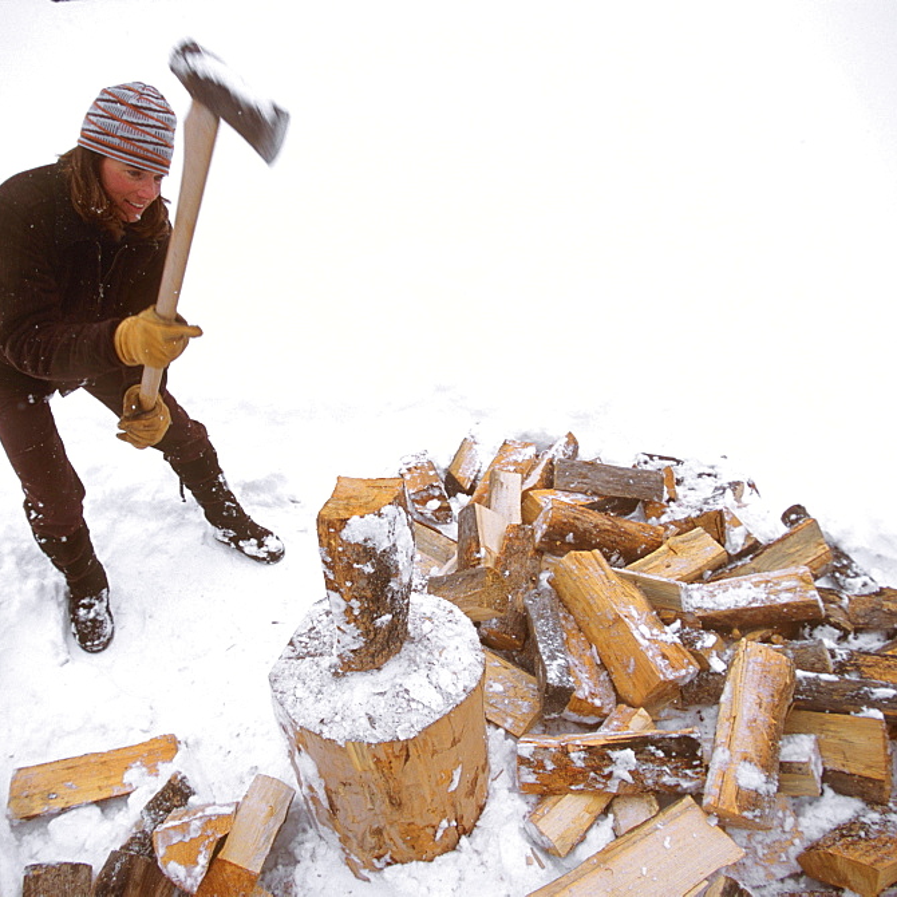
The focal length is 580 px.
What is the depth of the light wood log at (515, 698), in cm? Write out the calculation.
Edges: (485, 649), (520, 736)
Actual size ≈ 34.7 cm
Size in the image = √((520 - 485)² + (736 - 649)²) = 94 px
Distance from the camera = focal length × actual size / size in the image = 580 × 34.7 / 94 = 214.1 cm
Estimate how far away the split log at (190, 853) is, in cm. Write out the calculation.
Edges: (235, 803), (185, 891)
Actual size ≈ 29.6 cm
Size in the image = √((235 - 185)² + (891 - 803)²) = 101 px
Distance from the camera = focal length × actual size / size in the image = 580 × 29.6 / 101 = 170.0 cm
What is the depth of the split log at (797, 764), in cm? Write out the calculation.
Edges: (800, 734), (800, 796)
Actual size ≈ 19.5 cm
Size in the image = 796 - 734 = 62 px
Distance from the camera = focal length × actual size / size in the image = 580 × 19.5 / 62 = 182.4 cm
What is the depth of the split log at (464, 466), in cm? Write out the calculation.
Edges: (472, 436), (452, 496)
Actual size ≈ 37.6 cm
Size in the image = √((472 - 452)² + (496 - 436)²) = 63 px
Distance from the camera = focal length × actual size / size in the image = 580 × 37.6 / 63 = 346.2 cm
